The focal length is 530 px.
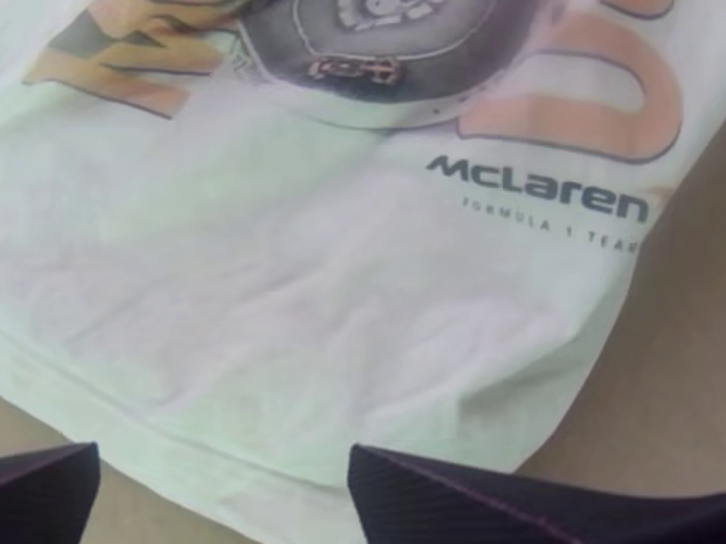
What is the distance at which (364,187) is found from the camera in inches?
8.50

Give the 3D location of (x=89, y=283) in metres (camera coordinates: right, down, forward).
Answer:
(-0.126, 0.004, 0.221)

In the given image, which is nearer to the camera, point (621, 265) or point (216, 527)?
point (621, 265)

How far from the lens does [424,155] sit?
0.208 m

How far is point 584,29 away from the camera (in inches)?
6.45

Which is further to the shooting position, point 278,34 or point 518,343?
point 278,34

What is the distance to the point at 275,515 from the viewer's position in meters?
0.191

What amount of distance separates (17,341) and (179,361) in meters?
0.087

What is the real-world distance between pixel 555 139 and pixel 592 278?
0.154ft

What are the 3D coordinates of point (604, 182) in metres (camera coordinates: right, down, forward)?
(0.082, -0.030, 0.162)

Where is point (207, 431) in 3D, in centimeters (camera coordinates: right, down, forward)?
(-6.3, 6.6, 20.3)

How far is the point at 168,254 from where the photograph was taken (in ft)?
0.737

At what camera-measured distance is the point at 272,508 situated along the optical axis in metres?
0.191

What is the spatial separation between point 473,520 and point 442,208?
5.75 inches

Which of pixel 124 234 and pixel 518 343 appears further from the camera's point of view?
pixel 124 234

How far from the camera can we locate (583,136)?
16.4cm

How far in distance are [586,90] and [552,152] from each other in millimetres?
25

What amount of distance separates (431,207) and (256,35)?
12.3 centimetres

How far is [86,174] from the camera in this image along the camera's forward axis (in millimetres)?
233

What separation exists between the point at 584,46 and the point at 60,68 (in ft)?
0.809

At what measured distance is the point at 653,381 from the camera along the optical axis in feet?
0.725
